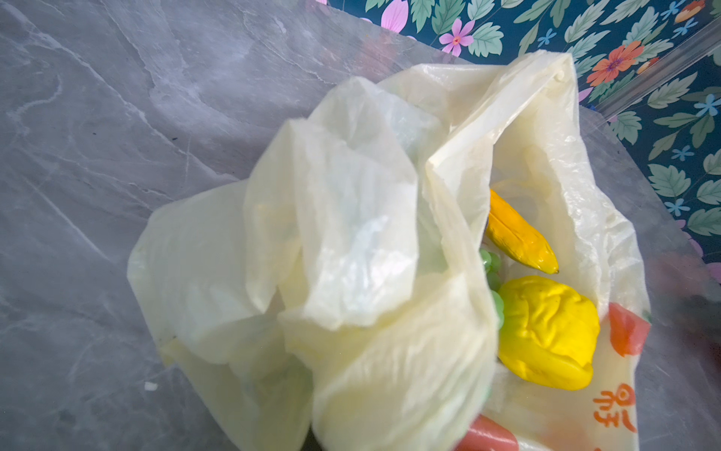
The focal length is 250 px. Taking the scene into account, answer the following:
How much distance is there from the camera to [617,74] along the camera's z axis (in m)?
0.55

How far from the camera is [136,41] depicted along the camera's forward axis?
204 mm

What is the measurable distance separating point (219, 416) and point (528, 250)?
219mm

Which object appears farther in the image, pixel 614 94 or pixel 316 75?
pixel 614 94

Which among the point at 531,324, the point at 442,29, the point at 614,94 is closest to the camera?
the point at 531,324

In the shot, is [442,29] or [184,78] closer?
[184,78]

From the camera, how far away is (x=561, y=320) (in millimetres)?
162

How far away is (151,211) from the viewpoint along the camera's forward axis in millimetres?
157

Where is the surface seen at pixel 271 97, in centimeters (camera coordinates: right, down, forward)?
(-6.9, -11.3, 23.2)

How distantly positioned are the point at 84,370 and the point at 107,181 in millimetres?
100

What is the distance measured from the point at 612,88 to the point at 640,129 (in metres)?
0.11

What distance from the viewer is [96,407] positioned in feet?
0.38

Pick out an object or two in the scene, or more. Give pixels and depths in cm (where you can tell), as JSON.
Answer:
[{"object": "yellow banana", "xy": [518, 238], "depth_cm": 18.8}, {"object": "yellow lemon", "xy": [546, 332], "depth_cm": 16.1}, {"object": "bunched film", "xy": [351, 234]}]

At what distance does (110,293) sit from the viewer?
134 mm

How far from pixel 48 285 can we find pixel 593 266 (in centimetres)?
33.5

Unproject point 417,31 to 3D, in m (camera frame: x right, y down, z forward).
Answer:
(0.119, -0.305, 0.416)

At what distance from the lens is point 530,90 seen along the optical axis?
0.15 m

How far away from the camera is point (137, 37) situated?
0.21m
